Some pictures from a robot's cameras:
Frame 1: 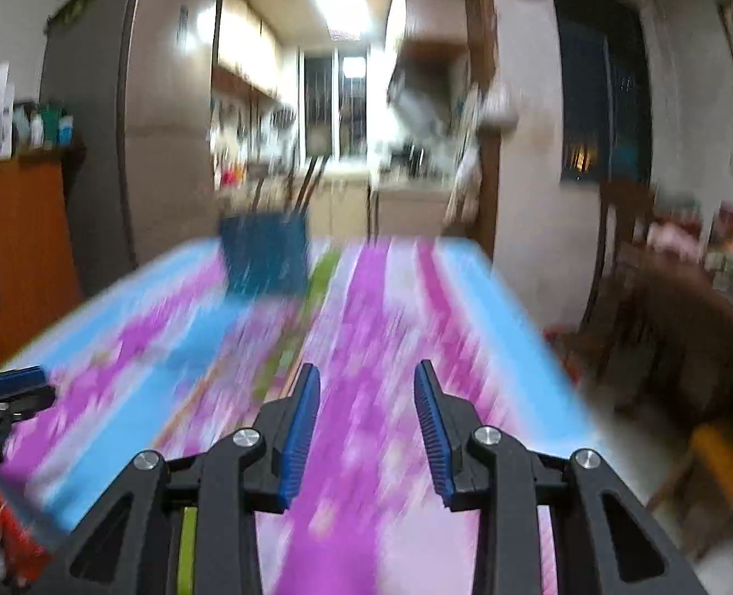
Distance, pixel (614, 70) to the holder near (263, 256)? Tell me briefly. Around 2.233 metres.
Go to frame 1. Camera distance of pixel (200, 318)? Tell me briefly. I'd say 0.473 metres.
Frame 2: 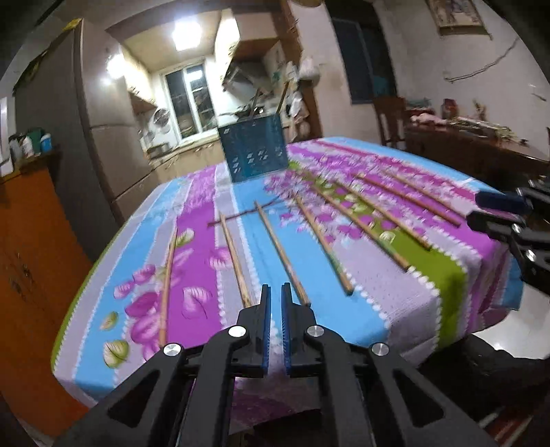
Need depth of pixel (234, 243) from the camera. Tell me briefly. The camera is 0.268 metres from pixel (234, 243).
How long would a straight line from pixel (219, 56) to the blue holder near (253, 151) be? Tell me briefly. It's about 2.913 metres.
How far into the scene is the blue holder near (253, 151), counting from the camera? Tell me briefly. That's 0.463 metres.
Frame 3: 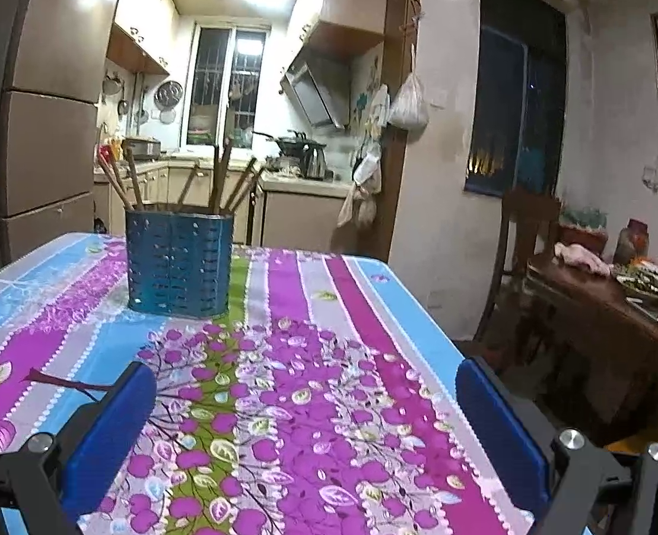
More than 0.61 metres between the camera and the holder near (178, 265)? nope
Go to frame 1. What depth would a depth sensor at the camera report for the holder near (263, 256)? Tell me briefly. I'd estimate 0.496 metres.
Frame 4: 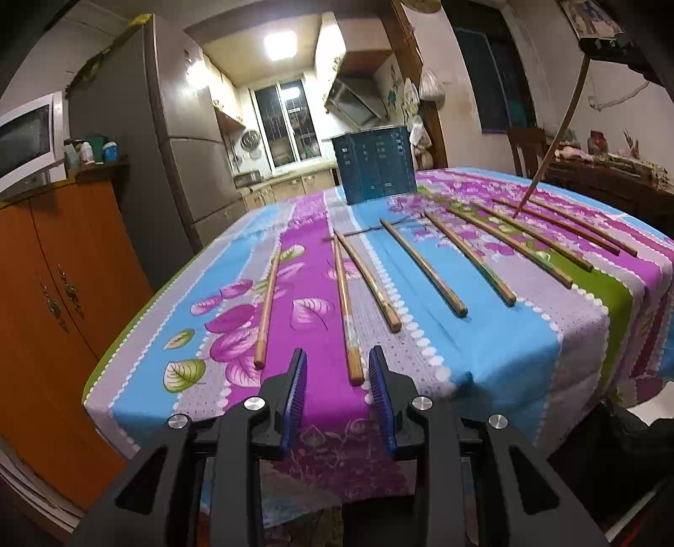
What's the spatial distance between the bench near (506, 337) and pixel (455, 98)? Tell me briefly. I'd say 1.894 metres.
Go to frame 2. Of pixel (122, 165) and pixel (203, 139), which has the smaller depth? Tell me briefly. That's pixel (122, 165).
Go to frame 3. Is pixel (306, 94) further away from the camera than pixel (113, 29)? yep
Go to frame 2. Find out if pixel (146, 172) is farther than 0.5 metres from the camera yep
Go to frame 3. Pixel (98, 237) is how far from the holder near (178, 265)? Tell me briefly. About 0.465 metres, straight-line.
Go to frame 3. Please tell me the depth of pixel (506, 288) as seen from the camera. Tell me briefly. It's 1.901 metres away.
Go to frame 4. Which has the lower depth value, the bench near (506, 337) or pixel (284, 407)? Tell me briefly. Pixel (284, 407), I think.
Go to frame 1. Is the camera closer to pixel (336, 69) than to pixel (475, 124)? nope
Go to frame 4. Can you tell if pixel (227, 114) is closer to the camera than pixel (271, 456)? nope
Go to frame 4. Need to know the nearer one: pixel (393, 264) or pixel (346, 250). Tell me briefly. It's pixel (393, 264).
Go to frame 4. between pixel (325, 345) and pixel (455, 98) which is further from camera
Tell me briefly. Pixel (455, 98) is further away.
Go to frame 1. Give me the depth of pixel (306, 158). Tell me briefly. Its depth is about 3.574 metres.
